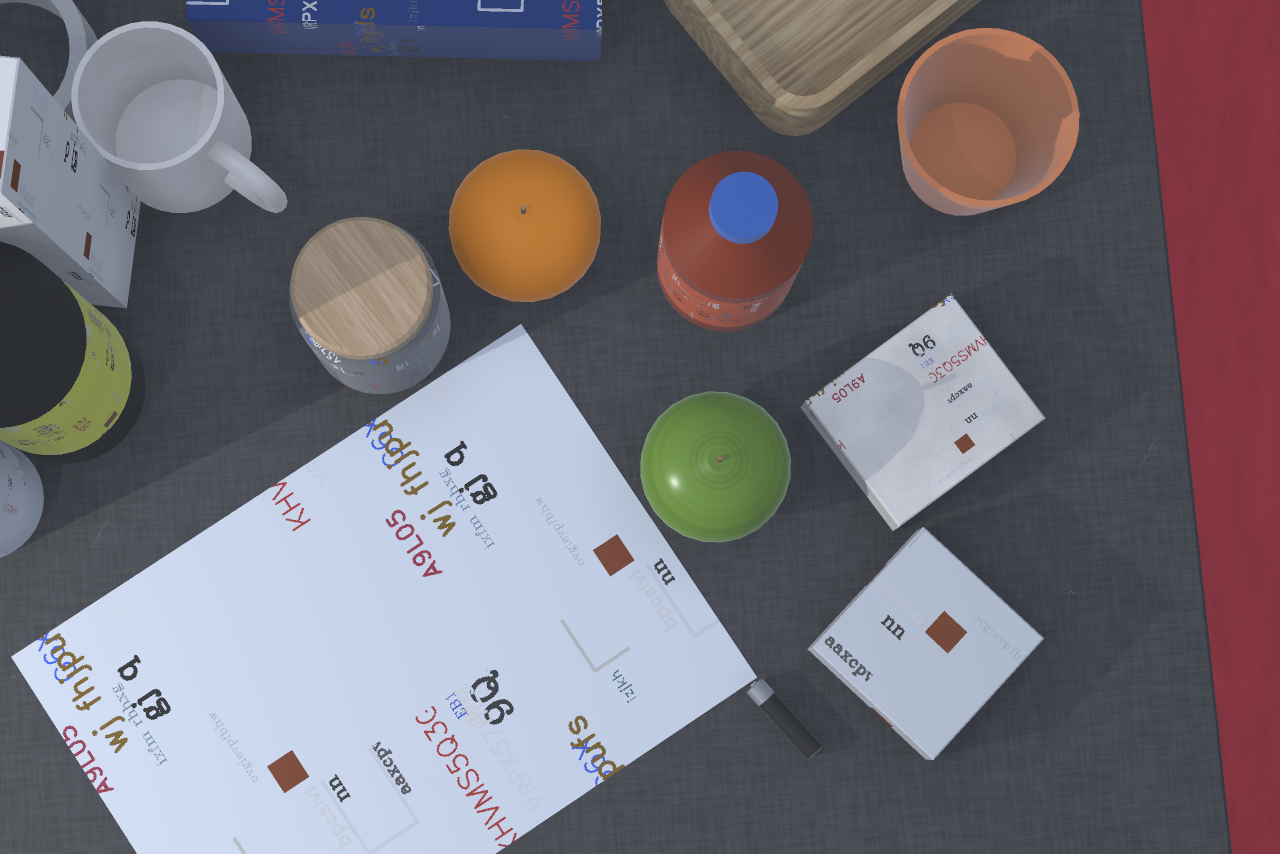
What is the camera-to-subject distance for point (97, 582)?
4.041 ft

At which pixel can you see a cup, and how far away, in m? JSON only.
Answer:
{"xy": [985, 121], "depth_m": 1.265}

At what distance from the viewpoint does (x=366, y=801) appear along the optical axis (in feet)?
4.010

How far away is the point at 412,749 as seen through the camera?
4.021 feet

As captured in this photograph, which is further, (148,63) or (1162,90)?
(1162,90)

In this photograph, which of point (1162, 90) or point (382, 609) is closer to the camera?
point (382, 609)

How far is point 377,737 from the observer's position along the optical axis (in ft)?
4.022

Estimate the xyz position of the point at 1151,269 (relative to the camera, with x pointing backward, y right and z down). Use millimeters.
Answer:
(-1262, 256, -79)

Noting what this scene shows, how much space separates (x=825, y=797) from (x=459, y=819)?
0.178 m

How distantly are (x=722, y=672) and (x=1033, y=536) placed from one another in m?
0.168

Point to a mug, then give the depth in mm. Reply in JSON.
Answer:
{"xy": [164, 114], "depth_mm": 1255}

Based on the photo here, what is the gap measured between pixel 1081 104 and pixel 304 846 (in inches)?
21.01

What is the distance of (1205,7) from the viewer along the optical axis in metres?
1.792

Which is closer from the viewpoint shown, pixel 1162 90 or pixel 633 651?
pixel 633 651

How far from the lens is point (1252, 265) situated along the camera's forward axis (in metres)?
1.724

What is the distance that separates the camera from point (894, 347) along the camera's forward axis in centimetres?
122.7

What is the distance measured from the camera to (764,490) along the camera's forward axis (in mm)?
1186

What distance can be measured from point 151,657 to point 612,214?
31.5cm

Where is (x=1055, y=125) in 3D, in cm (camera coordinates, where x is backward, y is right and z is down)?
(-120.7, 19.9, -14.5)
